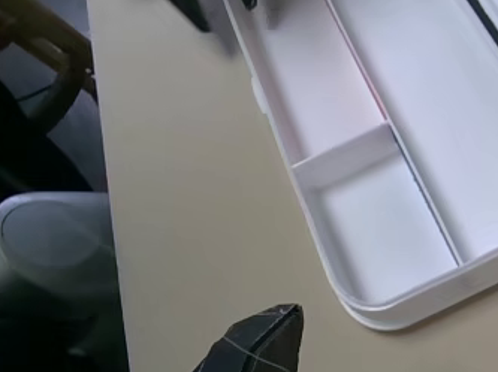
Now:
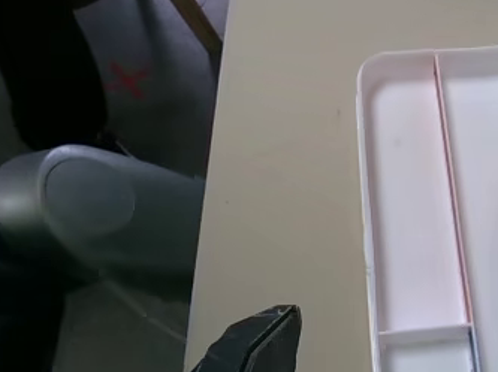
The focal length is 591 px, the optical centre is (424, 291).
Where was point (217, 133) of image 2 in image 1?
[102, 76]
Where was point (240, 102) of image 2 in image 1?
[116, 42]
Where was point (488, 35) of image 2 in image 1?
out of view
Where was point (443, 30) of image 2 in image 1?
out of view
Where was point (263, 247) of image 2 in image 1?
[169, 153]
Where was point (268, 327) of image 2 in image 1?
on the gripper
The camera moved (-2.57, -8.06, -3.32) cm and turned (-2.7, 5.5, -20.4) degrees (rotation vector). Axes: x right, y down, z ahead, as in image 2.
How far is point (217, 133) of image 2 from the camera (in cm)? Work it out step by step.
Same point in image 1: (102, 76)
Lens distortion: small
With the camera's turn undone = (102, 76) rotated by (2.7, -5.5, 20.4) degrees = (127, -86)
Shift in y = -86 − 133 = -219 px
Pixels from centre = -86 − 291 = -377 px
Depth = (focal length × move down − pixels from centre × move ahead) / shift = (591 × (-8.06) − (-377) × (-3.32)) / (-219) = (-4763.46 − 1251.64) / (-219) = -6015.1 / (-219) = 27.5 cm
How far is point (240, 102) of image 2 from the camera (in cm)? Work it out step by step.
Same point in image 1: (116, 42)
Lens distortion: small
With the camera's turn undone = (116, 42) rotated by (2.7, -5.5, 20.4) degrees = (154, -115)
Shift in y = -115 − 102 = -217 px
Pixels from centre = -115 − 291 = -406 px
Depth = (focal length × move down − pixels from centre × move ahead) / shift = (591 × (-8.06) − (-406) × (-3.32)) / (-217) = (-4763.46 − 1347.92) / (-217) = -6111.38 / (-217) = 28.2 cm
